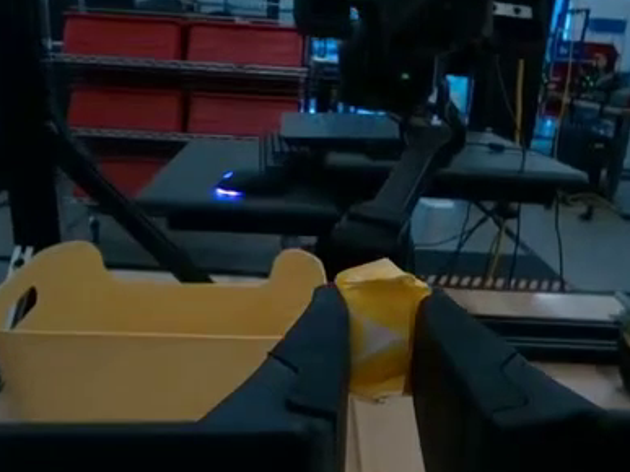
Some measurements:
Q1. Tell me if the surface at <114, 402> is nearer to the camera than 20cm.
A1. No

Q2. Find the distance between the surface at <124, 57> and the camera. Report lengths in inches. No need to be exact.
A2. Estimated at 88in.

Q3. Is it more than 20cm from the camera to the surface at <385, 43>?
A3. Yes

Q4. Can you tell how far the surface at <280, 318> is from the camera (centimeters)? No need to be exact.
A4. Around 58cm.

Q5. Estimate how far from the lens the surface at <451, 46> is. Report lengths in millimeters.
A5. It's 365mm away.

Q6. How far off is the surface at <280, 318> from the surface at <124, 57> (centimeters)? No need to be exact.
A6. About 201cm apart.

